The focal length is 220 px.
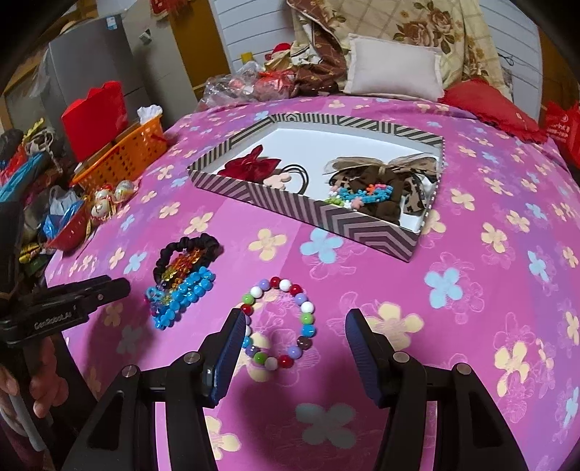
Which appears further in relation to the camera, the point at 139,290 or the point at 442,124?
the point at 442,124

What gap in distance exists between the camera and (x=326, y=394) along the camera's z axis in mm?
127

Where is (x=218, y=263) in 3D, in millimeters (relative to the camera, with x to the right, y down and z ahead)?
(-74, 6, 216)

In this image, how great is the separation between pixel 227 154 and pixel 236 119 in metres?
0.325

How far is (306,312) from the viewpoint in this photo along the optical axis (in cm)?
16.0

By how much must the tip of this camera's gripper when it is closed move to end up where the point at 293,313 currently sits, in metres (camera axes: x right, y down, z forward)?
(0.000, 0.006, 0.040)

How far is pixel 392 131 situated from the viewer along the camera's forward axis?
11.25 inches

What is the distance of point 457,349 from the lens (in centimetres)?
12.0

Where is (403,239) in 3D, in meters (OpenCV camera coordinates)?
(0.086, -0.014, 0.157)

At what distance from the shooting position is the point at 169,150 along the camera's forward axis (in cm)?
53.7

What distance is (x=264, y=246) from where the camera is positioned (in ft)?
0.714

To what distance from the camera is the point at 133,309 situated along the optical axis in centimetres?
20.0

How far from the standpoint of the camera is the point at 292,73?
2.421 ft

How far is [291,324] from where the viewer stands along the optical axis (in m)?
0.163

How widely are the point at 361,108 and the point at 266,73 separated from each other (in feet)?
2.209

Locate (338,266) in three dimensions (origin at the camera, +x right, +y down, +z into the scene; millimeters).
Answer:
(40, 7, 187)

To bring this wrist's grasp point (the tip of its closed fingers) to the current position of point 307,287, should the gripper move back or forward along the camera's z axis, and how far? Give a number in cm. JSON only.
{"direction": "forward", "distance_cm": 5.2}

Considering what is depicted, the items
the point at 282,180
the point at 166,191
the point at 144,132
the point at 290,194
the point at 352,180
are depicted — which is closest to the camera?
the point at 290,194

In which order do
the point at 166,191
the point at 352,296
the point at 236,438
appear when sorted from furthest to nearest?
the point at 166,191
the point at 352,296
the point at 236,438

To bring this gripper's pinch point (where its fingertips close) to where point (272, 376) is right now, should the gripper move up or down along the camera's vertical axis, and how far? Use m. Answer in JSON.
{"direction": "down", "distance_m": 0.047}

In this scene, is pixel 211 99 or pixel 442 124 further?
pixel 211 99

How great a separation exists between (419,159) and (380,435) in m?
0.244

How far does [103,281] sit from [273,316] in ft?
0.631

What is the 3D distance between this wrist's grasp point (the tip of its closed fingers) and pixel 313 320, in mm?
33

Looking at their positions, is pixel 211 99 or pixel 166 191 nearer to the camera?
pixel 166 191

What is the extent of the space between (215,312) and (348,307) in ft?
0.364

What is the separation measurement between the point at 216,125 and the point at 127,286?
604 mm
